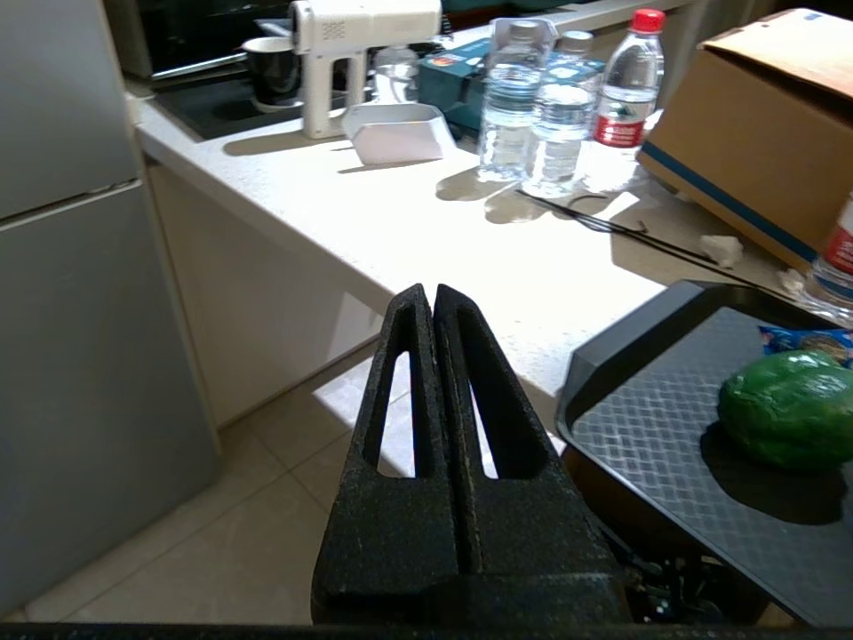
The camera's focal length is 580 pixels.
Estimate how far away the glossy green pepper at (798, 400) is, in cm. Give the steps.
Real span ≈ 8.6 cm
Opposite edges: (798, 351), (798, 469)
Span in pixels = 469 - 351 = 118 px
Distance = focal length · real span / span in pixels = 580 · 8.6 / 118 = 42.3 cm
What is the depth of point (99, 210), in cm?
86.4
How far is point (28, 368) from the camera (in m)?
0.901
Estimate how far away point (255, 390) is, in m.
1.435
